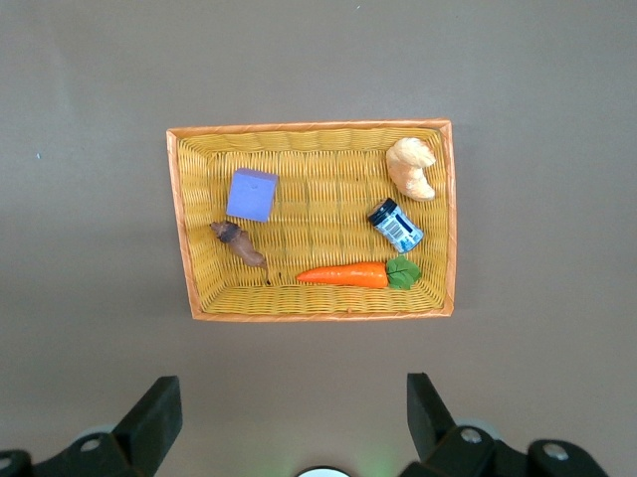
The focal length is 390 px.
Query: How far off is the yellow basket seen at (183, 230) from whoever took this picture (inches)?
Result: Approximately 21.8 in
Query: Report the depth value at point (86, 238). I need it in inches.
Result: Approximately 24.8 in
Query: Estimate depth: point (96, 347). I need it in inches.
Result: Approximately 26.1 in
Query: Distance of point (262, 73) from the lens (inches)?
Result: Approximately 22.5 in
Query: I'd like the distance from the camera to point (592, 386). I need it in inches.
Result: Approximately 25.5 in
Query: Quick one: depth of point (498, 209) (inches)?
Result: Approximately 23.5 in
